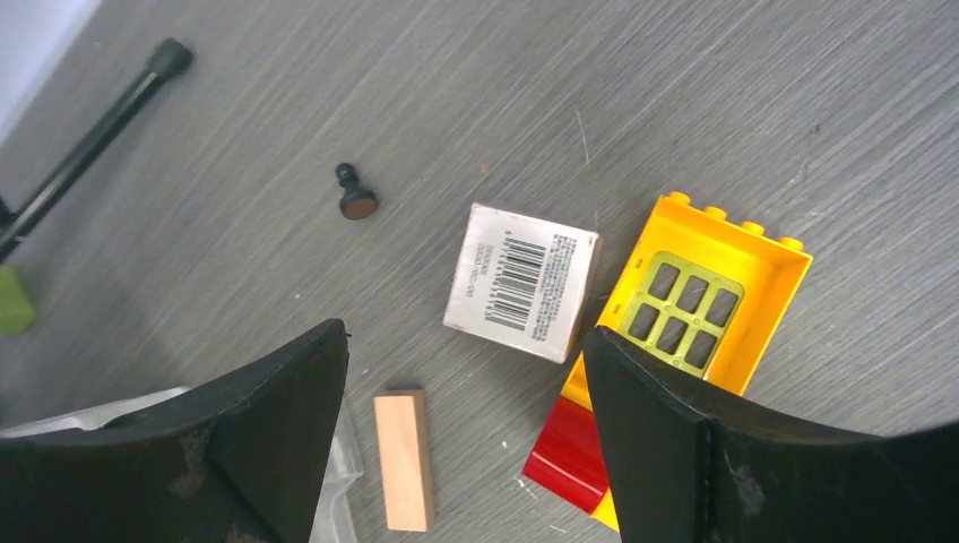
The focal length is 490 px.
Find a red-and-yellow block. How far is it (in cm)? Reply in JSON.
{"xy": [677, 339], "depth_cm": 23.4}
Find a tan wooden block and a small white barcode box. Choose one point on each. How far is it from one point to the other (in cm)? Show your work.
Tan wooden block: pixel (405, 458), depth ≈ 26.5 cm
Small white barcode box: pixel (525, 282), depth ≈ 21.0 cm
Difference across the image ≈ 11.3 cm
Depth difference = 26.5 − 21.0 = 5.5 cm
Distance = √(difference across the image² + depth difference²) = √(11.3² + 5.5²) = 12.6 cm
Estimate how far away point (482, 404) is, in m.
0.266
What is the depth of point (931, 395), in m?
0.206
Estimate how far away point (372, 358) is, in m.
0.285
